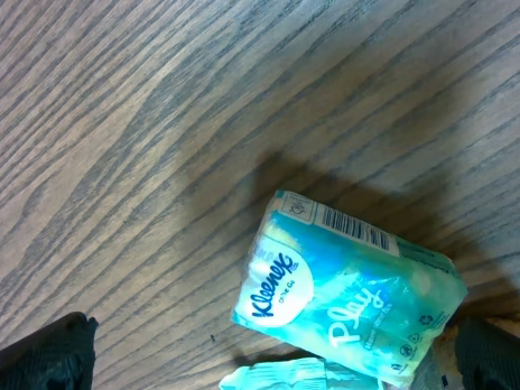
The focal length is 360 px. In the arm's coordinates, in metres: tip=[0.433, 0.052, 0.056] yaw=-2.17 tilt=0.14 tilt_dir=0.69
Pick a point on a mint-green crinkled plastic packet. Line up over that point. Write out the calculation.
Mint-green crinkled plastic packet: pixel (350, 293)
Spot straight below the gripper: (296, 263)
Gap right in the picture ~ 0.019 m
Gap up in the picture ~ -0.010 m
Picture right, in the arm's axes = (cos(yaw), sin(yaw)) = (cos(-2.17), sin(-2.17)) = (-0.564, -0.826)
Picture up, in the arm's axes = (-sin(yaw), cos(yaw)) = (0.826, -0.564)
Move = gap right * picture right + gap up * picture up = 0.019 * (-0.564, -0.826) + (-0.010) * (0.826, -0.564) = (-0.019, -0.010) m
Target = tip + move = (0.433, 0.052) + (-0.019, -0.010) = (0.414, 0.042) m
Length of the move = sqrt((-0.019)**2 + (-0.010)**2) = 0.021 m
Lined up to begin with (within 0.02 m)? 0.021 >= 0.02, so no
